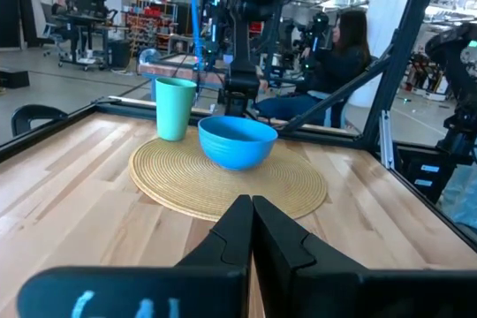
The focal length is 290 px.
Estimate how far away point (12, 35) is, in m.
4.287
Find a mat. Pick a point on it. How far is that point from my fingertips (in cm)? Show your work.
Where the fingertips would meet: at (255, 211), depth ≈ 11.0 cm
Mat: at (227, 180), depth ≈ 50.7 cm
Ahead = object depth − fingertip depth = 50.7 − 11.0 = 39.7 cm
Right of the fingertips ≈ -1.3 cm
Down from the fingertips ≈ 1.4 cm
Total distance = √(ahead² + right² + down²) = √(39.7² + (-1.3)² + 1.4²) = 39.7 cm
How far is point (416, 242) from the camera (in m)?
0.411
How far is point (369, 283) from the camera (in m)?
0.036
